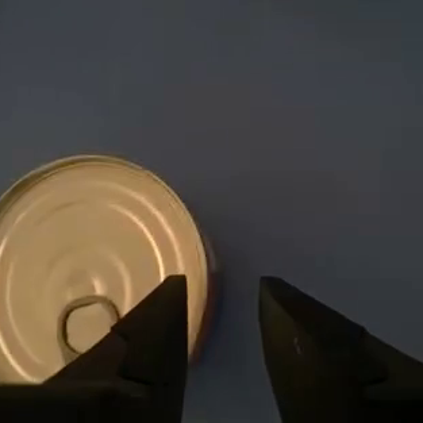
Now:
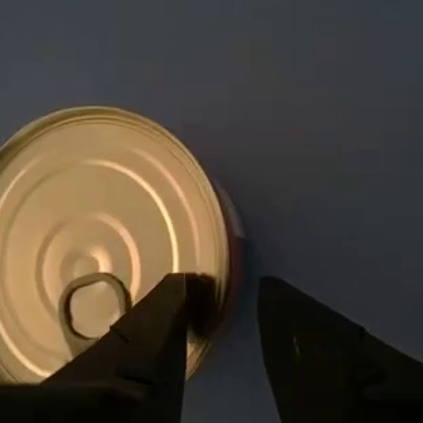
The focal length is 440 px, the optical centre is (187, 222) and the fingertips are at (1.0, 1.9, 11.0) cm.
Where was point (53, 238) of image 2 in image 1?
[59, 264]
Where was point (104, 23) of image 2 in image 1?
[107, 81]
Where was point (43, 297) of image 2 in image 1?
[48, 314]
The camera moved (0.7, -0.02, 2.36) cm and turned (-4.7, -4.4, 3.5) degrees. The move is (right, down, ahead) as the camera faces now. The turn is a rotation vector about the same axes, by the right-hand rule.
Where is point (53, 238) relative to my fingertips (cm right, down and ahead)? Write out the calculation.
Same point in image 1: (59, 264)
Lens distortion: small
With the camera's turn undone = (59, 264) rotated by (4.7, 4.4, -3.5) degrees = (97, 234)
Shift in x = 97 − 53 = 44 px
Pixels from centre = 97 − 187 = -90 px
Depth = (focal length × move right − pixels from centre × move ahead) ÷ shift = (440 × 0.7 − (-90) × 2.36) ÷ 44 = (308 − (-212.4)) ÷ 44 = 520.4 ÷ 44 = 11.8 cm
Right of the camera = (x − centre x) × depth ÷ focal length = (53 − 187) × 11.8 ÷ 440 = -3.6 cm
Down from the camera = (y − centre y) × depth ÷ focal length = (238 − 222) × 11.8 ÷ 440 = 0.4 cm
Offset = (right, down, depth) − fingertips = (-3.6, 0.4, 11.8) − (1.0, 1.9, 11.0) = (-4.6, -1.5, 0.8) cm
Between the fingers? maybe
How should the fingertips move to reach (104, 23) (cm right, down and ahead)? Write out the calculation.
Same point in image 1: (107, 81)
Lens distortion: small
With the camera's turn undone = (107, 81) rotated by (4.7, 4.4, -3.5) degrees = (130, 46)
Shift in x = 130 − 104 = 26 px
Pixels from centre = 130 − 187 = -57 px
Depth = (focal length × move right − pixels from centre × move ahead) ÷ shift = (440 × 0.7 − (-57) × 2.36) ÷ 26 = (308 − (-134.52)) ÷ 26 = 442.52 ÷ 26 = 17.0 cm
Right of the camera = (x − centre x) × depth ÷ focal length = (104 − 187) × 17.0 ÷ 440 = -3.2 cm
Down from the camera = (y − centre y) × depth ÷ focal length = (23 − 222) × 17.0 ÷ 440 = -7.7 cm
Offset = (right, down, depth) − fingertips = (-3.2, -7.7, 17.0) − (1.0, 1.9, 11.0) = (-4.2, -9.6, 6.0) cm
Between the fingers? no
